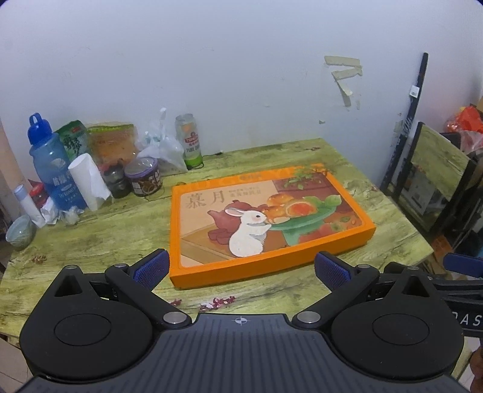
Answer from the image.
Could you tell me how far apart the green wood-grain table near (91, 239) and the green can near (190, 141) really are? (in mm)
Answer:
400 millimeters
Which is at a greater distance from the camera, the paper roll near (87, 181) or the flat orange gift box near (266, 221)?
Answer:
The paper roll
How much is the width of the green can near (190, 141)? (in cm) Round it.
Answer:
6 centimeters
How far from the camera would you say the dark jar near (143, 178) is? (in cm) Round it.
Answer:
57 centimeters
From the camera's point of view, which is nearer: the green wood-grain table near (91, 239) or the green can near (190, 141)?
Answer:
The green wood-grain table
